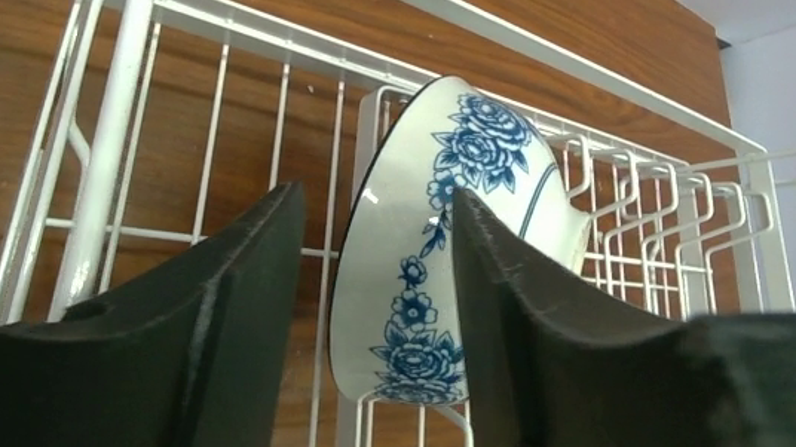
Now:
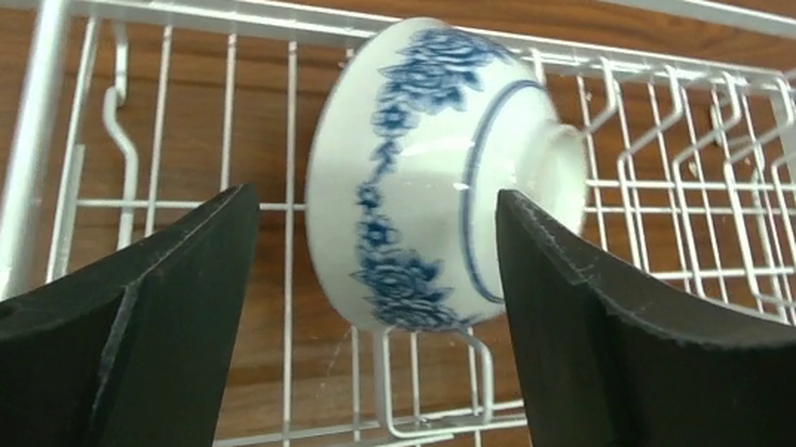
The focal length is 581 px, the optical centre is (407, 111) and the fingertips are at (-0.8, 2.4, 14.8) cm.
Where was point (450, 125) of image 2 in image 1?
[503, 206]
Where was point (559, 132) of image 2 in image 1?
[586, 223]
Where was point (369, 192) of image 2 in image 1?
[415, 267]
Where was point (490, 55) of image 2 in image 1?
[529, 134]
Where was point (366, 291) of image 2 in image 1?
[381, 366]
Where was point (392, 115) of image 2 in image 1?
[448, 187]
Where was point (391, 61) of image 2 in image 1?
[444, 126]
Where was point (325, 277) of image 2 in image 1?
[337, 344]
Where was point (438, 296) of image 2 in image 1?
[455, 378]
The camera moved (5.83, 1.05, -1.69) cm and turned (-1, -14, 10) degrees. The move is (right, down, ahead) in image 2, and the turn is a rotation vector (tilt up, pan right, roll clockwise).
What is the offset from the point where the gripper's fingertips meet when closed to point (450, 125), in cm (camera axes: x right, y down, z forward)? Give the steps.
In image 1: (503, 206)
Lens distortion: small
Corrected for the turn = (503, 206) rotated by (1, 14, -10) degrees = (673, 170)
Shift in x = 673 - 450 = 223 px
Pixels from centre = 673 - 407 = 266 px
Depth = (focal length * move right - pixels from centre * move ahead) / shift = (581 * 5.83 - 266 * (-1.69)) / 223 = (3387.23 - (-449.54)) / 223 = 3836.77 / 223 = 17.2 cm
Right of the camera = (x - centre x) * depth / focal length = (450 - 407) * 17.2 / 581 = 1.3 cm
Down from the camera = (y - centre y) * depth / focal length = (125 - 111) * 17.2 / 581 = 0.4 cm
From the fingertips = (right, down, depth) - fingertips = (1.3, 0.4, 17.2) - (-0.8, 2.4, 14.8) = (2.1, -2.0, 2.4) cm
Between the fingers? no
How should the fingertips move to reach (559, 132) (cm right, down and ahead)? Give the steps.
In image 1: (586, 223)
Lens distortion: small
Corrected for the turn = (586, 223) rotated by (1, 14, -10) degrees = (775, 175)
Shift in x = 775 - 559 = 216 px
Pixels from centre = 775 - 407 = 368 px
Depth = (focal length * move right - pixels from centre * move ahead) / shift = (581 * 5.83 - 368 * (-1.69)) / 216 = (3387.23 - (-621.92)) / 216 = 4009.15 / 216 = 18.6 cm
Right of the camera = (x - centre x) * depth / focal length = (559 - 407) * 18.6 / 581 = 4.9 cm
Down from the camera = (y - centre y) * depth / focal length = (132 - 111) * 18.6 / 581 = 0.7 cm
From the fingertips = (right, down, depth) - fingertips = (4.9, 0.7, 18.6) - (-0.8, 2.4, 14.8) = (5.7, -1.7, 3.8) cm
Between the fingers? no
